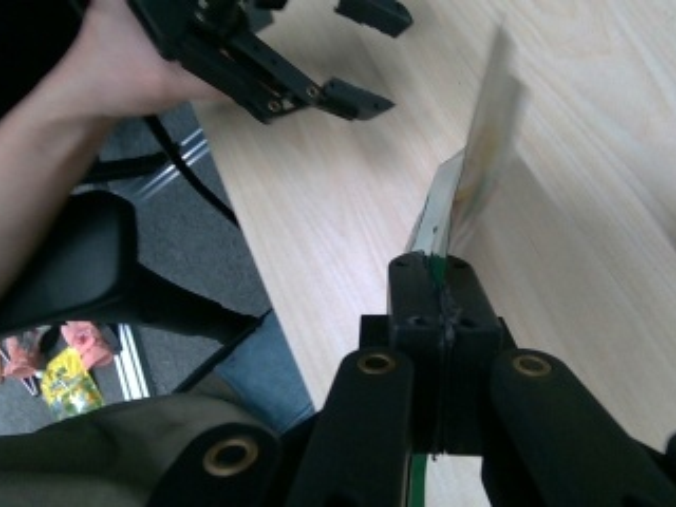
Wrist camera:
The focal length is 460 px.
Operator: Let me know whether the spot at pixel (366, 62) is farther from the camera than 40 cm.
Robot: No
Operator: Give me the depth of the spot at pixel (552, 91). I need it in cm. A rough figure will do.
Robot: 24 cm
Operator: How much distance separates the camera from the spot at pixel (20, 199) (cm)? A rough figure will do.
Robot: 31 cm
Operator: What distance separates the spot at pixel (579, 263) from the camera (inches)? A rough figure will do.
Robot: 9 in
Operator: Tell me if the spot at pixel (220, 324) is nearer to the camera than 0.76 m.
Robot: Yes
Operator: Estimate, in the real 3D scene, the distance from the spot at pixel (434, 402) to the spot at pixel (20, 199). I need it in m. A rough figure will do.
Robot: 0.32 m
